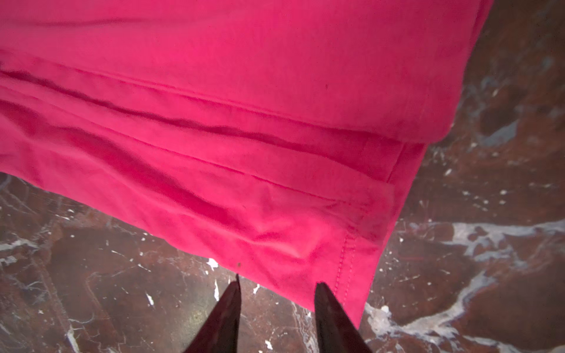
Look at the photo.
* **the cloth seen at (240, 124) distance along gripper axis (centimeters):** 6.8
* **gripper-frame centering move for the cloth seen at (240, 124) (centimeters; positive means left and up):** [+2.1, +5.9]
